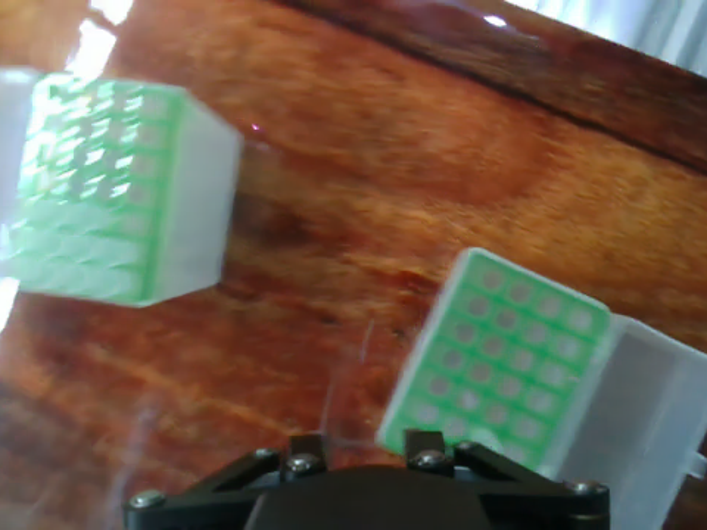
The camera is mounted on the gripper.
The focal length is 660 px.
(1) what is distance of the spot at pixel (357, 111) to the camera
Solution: It's 0.508 metres away.
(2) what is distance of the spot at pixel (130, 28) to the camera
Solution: It's 0.523 metres away.
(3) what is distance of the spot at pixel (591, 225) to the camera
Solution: It's 0.493 metres away.
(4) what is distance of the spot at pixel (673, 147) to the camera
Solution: It's 0.486 metres away.
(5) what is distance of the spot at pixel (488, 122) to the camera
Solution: It's 0.499 metres away.
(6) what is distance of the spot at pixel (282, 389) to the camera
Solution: It's 0.521 metres away.
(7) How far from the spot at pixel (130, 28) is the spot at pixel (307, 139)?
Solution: It's about 0.162 metres.
